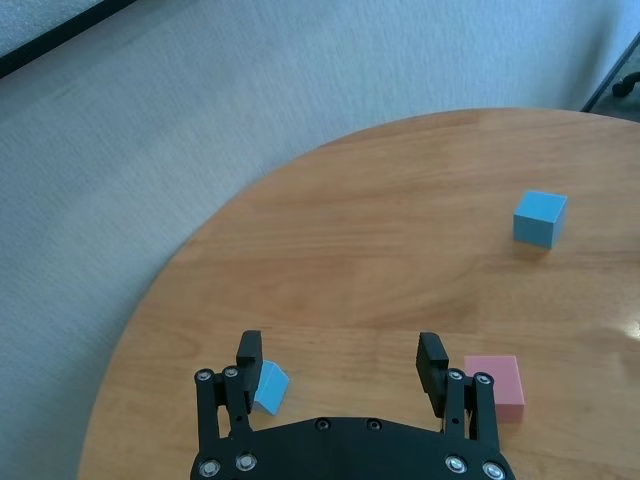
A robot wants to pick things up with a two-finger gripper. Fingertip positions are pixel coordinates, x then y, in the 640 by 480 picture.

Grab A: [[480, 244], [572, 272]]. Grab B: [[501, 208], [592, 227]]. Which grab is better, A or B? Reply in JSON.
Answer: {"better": "B", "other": "misses"}

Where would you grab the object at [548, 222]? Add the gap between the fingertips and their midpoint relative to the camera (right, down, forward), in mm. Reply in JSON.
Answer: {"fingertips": [[506, 218], [576, 234]], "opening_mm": 53, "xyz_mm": [185, -15, 321]}

